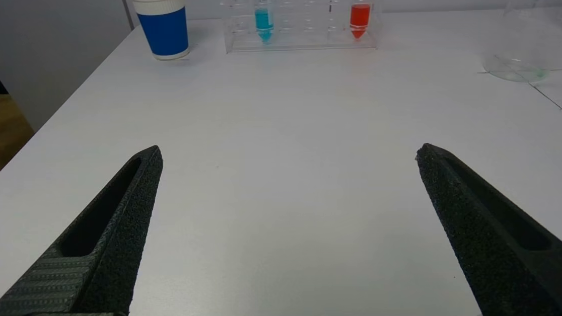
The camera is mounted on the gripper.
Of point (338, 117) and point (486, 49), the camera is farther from point (486, 49).
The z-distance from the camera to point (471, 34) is 0.54 metres.
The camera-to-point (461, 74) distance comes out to 0.43 metres.
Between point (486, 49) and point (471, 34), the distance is 0.06 metres.
